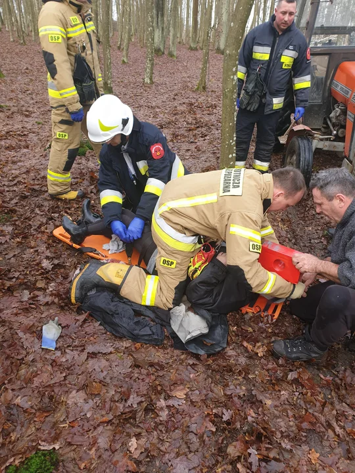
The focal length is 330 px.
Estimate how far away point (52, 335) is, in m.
2.937
